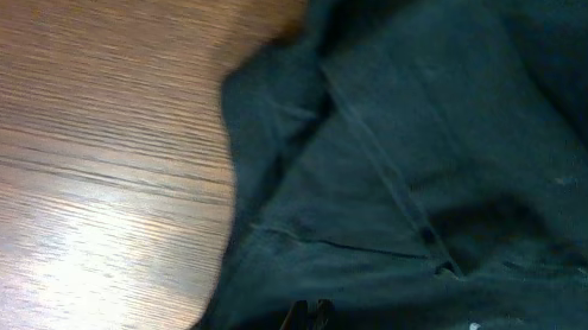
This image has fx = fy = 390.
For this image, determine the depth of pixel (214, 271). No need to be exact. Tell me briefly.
It's 202 millimeters away.
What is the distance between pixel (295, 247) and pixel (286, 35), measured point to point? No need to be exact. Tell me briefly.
Around 95 millimeters.
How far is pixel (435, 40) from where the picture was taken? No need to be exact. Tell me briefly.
The depth is 143 millimeters.
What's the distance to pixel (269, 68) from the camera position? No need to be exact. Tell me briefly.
Approximately 157 millimeters.
